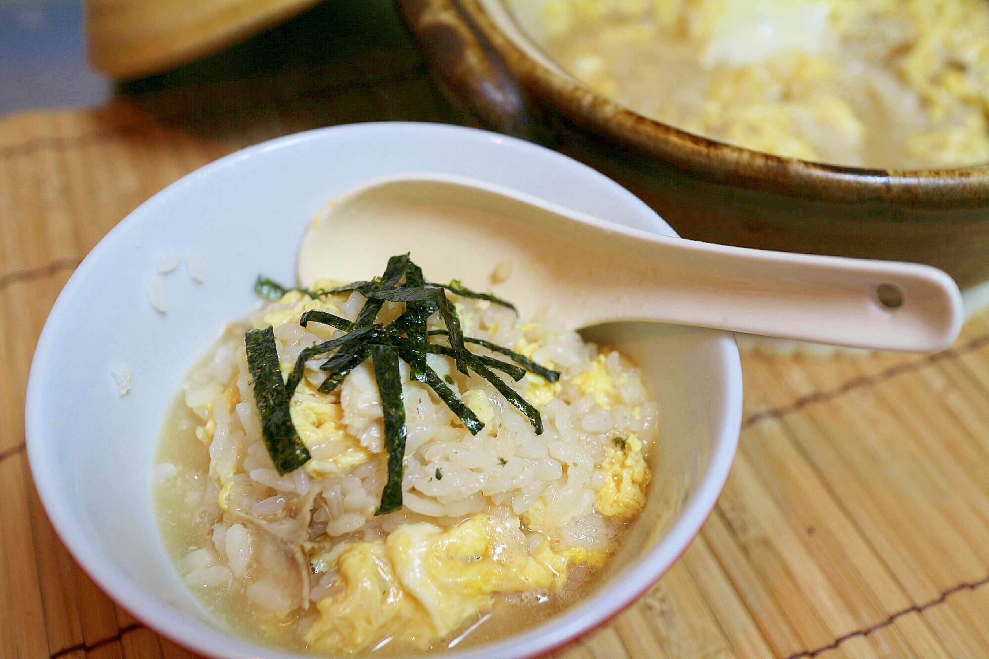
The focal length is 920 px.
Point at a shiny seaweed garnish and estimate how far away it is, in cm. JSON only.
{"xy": [403, 349], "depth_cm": 17.2}
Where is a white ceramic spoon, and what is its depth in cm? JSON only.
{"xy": [624, 268], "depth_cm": 18.6}
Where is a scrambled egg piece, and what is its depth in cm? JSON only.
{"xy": [430, 579], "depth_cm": 16.1}
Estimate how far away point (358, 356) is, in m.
0.17
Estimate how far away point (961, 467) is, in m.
0.21
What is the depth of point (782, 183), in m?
0.19
